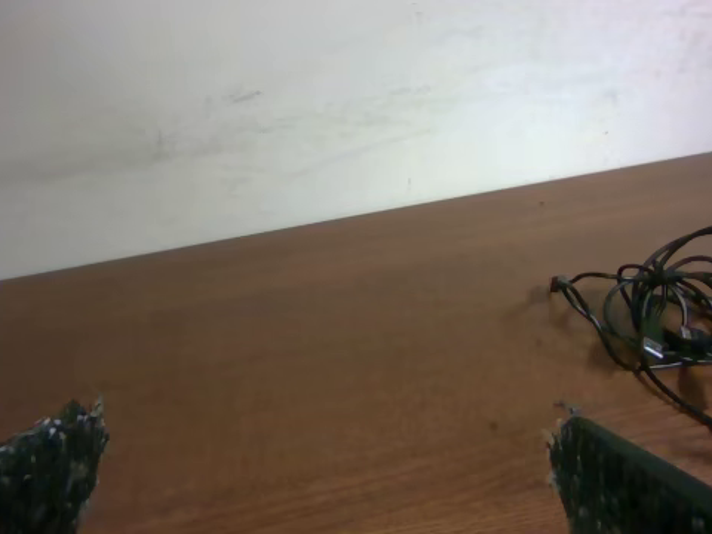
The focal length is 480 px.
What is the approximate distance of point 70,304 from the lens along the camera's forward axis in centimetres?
52.3

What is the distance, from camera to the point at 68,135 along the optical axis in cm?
54.4

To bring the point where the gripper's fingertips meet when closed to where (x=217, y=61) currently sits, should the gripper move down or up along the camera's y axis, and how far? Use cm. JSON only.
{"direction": "up", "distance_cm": 26.4}

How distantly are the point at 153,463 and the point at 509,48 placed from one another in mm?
561

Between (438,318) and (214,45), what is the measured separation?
0.382m

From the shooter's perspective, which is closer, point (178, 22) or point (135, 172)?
point (178, 22)

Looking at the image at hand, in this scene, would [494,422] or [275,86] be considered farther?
[275,86]

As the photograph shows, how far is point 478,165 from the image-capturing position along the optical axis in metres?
0.633

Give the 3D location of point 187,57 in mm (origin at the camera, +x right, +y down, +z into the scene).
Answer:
(-187, -233, 526)

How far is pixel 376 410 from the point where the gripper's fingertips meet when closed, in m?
0.249

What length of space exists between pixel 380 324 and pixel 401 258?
0.117 m

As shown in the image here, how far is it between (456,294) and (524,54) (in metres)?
0.324

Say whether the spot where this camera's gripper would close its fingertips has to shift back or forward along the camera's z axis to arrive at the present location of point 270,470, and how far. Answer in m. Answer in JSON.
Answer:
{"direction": "forward", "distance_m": 0.205}

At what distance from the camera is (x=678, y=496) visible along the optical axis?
0.224 ft

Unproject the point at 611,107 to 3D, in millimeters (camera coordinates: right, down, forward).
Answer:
(324, -202, 621)

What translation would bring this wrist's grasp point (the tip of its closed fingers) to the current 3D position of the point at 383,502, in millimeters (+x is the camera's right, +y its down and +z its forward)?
(20, 100, 178)

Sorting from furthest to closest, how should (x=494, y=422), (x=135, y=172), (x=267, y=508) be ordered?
(x=135, y=172) → (x=494, y=422) → (x=267, y=508)

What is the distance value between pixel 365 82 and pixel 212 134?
0.191m

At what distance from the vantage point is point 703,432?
0.289 m

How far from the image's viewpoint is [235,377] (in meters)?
0.382

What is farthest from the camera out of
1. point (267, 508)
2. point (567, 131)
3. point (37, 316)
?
point (567, 131)

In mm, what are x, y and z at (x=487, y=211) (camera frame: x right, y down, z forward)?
(160, -68, 594)

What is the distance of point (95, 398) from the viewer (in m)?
0.379

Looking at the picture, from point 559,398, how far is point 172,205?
0.488m

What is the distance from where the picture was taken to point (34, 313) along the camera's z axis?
51.7cm

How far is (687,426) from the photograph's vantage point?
0.962 ft
